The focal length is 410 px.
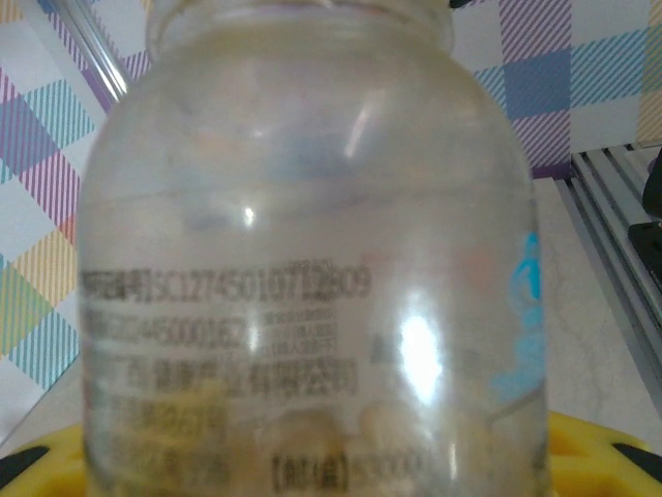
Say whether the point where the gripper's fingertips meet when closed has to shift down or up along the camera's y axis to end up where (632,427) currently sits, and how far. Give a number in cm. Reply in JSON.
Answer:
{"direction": "down", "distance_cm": 10.1}

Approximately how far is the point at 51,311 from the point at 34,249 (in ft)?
0.308

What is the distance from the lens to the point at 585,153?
2.078 feet

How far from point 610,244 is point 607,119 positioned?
24.5 centimetres

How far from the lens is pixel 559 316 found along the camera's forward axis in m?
0.409

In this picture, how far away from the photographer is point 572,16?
1.765 feet

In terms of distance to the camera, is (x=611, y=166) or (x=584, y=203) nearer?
(x=584, y=203)

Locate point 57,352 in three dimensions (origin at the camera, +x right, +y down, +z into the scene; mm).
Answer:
(-395, 151, 593)

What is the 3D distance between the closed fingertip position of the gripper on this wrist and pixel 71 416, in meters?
0.560

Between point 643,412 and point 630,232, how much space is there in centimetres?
23.0

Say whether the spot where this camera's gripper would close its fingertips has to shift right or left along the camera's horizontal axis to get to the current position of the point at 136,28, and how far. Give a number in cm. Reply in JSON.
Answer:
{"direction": "left", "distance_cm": 32.5}

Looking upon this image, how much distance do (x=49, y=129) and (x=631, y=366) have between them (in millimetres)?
805

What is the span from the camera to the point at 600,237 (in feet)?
1.601

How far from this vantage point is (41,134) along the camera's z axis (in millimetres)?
618

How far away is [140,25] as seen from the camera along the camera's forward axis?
68.4 centimetres

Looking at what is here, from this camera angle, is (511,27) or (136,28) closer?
(511,27)

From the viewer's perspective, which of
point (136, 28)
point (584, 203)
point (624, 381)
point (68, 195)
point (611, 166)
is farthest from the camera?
point (136, 28)

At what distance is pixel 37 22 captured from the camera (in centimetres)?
63.9

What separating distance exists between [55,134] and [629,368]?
801 millimetres

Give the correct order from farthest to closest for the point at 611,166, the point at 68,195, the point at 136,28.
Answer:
the point at 136,28, the point at 68,195, the point at 611,166

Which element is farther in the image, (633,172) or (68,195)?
(68,195)

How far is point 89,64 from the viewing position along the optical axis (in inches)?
27.96

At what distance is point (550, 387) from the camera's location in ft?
1.160

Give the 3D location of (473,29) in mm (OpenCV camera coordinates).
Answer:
(212, -315, 575)

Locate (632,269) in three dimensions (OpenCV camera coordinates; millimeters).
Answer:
(327, 21, 427)

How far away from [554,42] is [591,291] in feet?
1.190

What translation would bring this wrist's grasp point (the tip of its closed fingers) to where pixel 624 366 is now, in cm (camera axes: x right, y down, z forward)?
(25.9, 6.6, 25.6)
